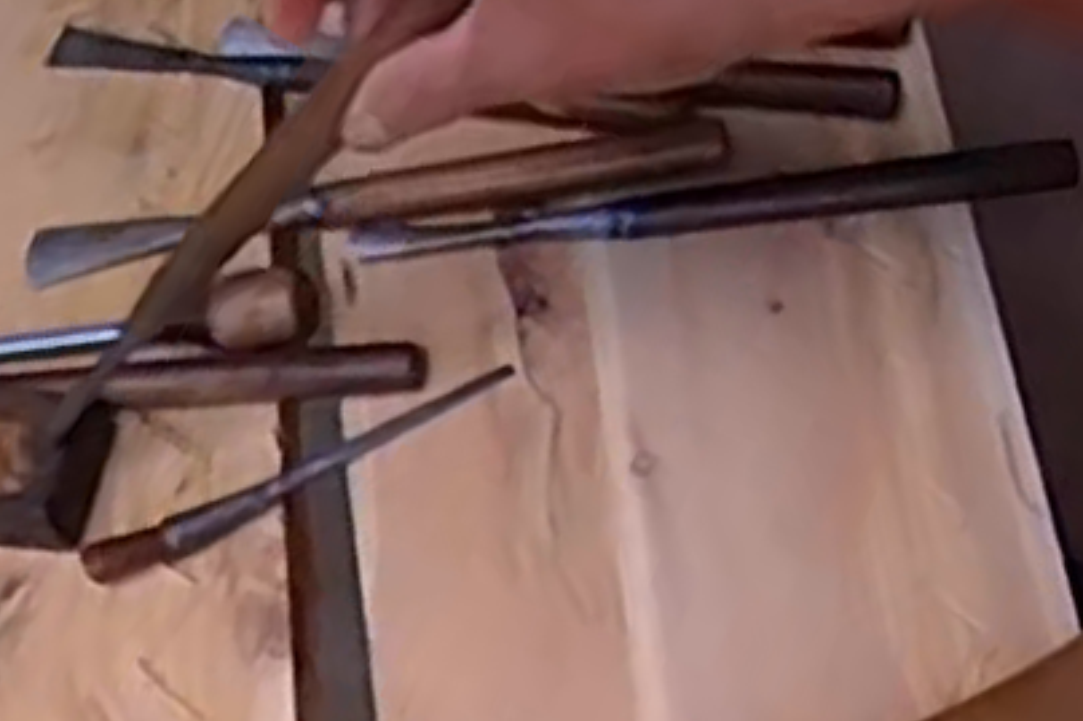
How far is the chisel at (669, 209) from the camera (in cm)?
59.7
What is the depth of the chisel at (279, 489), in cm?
55.6
